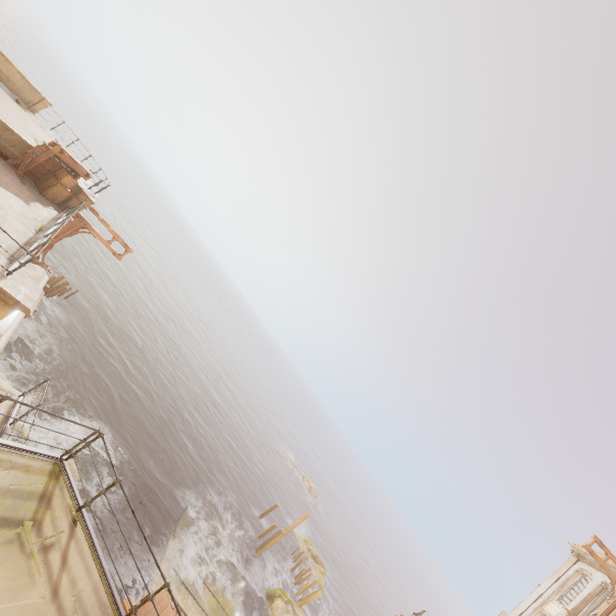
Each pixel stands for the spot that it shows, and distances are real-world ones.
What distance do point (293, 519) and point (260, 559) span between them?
17721mm

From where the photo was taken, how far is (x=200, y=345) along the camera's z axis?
210 feet

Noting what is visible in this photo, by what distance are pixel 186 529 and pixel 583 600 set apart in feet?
85.0

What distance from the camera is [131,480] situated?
2122cm

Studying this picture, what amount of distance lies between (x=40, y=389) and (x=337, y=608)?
4207cm

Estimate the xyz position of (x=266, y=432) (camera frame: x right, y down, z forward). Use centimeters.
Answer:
(-859, 2568, 6663)

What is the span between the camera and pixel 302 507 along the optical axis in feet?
178

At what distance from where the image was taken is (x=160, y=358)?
40.1m

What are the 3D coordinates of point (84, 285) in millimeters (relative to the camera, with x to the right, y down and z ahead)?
(-23527, -2294, 34148)

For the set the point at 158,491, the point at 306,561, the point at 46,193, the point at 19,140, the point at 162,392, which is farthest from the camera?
the point at 306,561

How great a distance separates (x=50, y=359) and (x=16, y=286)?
1688 cm

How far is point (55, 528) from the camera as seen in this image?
6.02m

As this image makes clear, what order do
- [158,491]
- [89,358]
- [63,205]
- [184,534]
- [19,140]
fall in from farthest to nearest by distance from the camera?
[89,358] → [158,491] → [184,534] → [63,205] → [19,140]

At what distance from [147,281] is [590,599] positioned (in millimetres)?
65478

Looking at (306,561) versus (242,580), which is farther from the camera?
(306,561)

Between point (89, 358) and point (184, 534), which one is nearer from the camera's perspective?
point (184, 534)

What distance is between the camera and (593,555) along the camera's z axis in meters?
19.4

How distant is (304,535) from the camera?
45.8 m

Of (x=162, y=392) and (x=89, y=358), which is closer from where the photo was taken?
(x=89, y=358)

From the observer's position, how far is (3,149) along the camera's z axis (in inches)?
534

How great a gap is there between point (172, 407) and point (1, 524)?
31.0 m

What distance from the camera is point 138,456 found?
23.5 meters

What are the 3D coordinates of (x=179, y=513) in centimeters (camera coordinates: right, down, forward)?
(-918, 1475, 2304)
